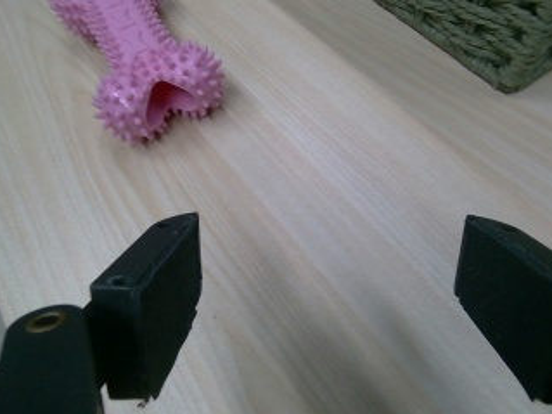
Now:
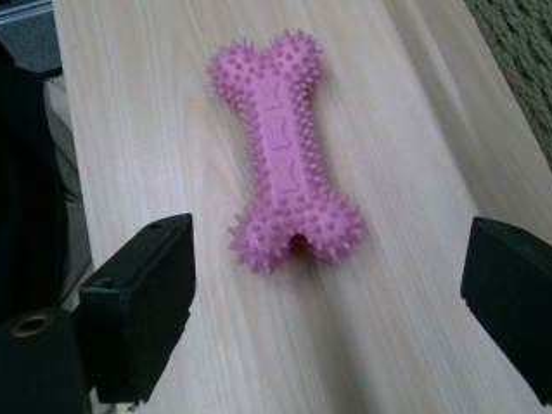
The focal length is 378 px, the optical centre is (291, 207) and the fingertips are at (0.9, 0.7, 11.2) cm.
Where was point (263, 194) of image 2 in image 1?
[119, 63]
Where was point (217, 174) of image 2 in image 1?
[85, 95]
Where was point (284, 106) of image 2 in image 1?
[125, 1]
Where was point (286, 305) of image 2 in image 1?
[175, 168]
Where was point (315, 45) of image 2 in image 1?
out of view
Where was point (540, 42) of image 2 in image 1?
out of view
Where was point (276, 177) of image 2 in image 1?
[126, 46]
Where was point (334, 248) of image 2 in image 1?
[202, 90]
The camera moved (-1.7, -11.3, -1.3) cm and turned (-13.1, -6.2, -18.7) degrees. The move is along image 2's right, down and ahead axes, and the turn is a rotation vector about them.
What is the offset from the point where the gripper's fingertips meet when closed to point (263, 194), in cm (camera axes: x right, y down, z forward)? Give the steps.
Same point in image 1: (119, 63)
Lens distortion: small
Without the rotation = (119, 63) rotated by (13.1, 6.2, 18.7) degrees = (220, -87)
Shift in y = -87 - 194 = -281 px
Pixels from centre = -87 - 207 = -294 px
Depth = (focal length × move down - pixels from centre × move ahead) / shift = (378 × (-11.3) - (-294) × (-1.3)) / (-281) = (-4271.4 - 382.2) / (-281) = -4653.6 / (-281) = 16.6 cm
Right of the camera = (x - centre x) × depth / focal length = (263 - 291) × 16.6 / 378 = -1.2 cm
Down from the camera = (y - centre y) × depth / focal length = (194 - 207) × 16.6 / 378 = -0.6 cm
From the fingertips = (right, down, depth) - fingertips = (-1.2, -0.6, 16.6) - (0.9, 0.7, 11.2) = (-2.1, -1.3, 5.4) cm
Between the fingers? no
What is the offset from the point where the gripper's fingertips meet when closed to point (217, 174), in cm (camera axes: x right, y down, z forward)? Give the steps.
Same point in image 1: (85, 95)
Lens distortion: small
Without the rotation = (85, 95) rotated by (13.1, 6.2, 18.7) degrees = (177, -59)
Shift in y = -59 - 174 = -233 px
Pixels from centre = -59 - 207 = -266 px
Depth = (focal length × move down - pixels from centre × move ahead) / shift = (378 × (-11.3) - (-266) × (-1.3)) / (-233) = (-4271.4 - 345.8) / (-233) = -4617.2 / (-233) = 19.8 cm
Right of the camera = (x - centre x) × depth / focal length = (217 - 291) × 19.8 / 378 = -3.9 cm
Down from the camera = (y - centre y) × depth / focal length = (174 - 207) × 19.8 / 378 = -1.7 cm
From the fingertips = (right, down, depth) - fingertips = (-3.9, -1.7, 19.8) - (0.9, 0.7, 11.2) = (-4.8, -2.4, 8.6) cm
Between the fingers? no
